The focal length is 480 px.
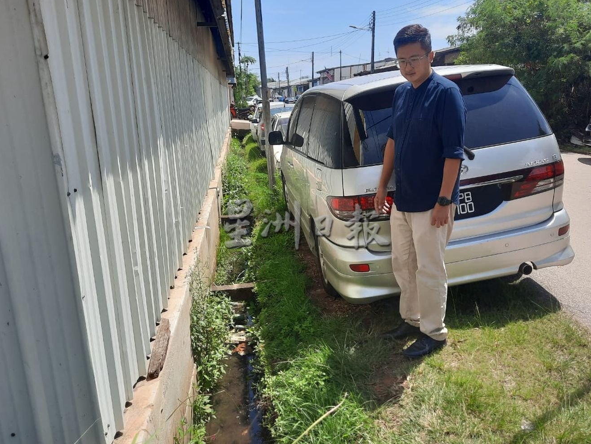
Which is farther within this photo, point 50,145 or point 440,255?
point 440,255

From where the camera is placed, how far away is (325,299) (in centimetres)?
445

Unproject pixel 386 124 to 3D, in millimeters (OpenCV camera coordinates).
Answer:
(668, -713, 3487)

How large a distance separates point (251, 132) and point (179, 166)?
16.7m

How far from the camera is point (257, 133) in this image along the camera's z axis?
16121 millimetres

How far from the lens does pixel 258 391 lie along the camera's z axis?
11.5ft

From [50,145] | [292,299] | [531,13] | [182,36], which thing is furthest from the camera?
[531,13]

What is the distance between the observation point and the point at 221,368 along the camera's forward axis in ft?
12.2

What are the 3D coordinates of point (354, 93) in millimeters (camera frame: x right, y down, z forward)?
(436, -951, 3561)

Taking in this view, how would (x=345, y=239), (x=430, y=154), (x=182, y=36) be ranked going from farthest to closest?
(x=182, y=36), (x=345, y=239), (x=430, y=154)

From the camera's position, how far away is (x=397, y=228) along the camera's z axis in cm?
324

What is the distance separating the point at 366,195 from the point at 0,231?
230 centimetres

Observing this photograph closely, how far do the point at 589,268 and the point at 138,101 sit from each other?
4270 mm

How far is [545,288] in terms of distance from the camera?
13.6ft

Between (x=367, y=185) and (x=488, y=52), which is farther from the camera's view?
(x=488, y=52)

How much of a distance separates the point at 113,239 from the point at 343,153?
1.90 meters

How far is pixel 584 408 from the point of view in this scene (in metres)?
2.52

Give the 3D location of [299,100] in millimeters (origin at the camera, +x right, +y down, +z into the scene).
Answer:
(53, -1516, 5991)

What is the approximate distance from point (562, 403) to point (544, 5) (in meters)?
16.4

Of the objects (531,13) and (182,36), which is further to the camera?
(531,13)

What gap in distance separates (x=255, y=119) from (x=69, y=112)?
19.8 m

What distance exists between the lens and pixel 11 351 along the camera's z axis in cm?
171

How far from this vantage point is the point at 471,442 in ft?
7.84
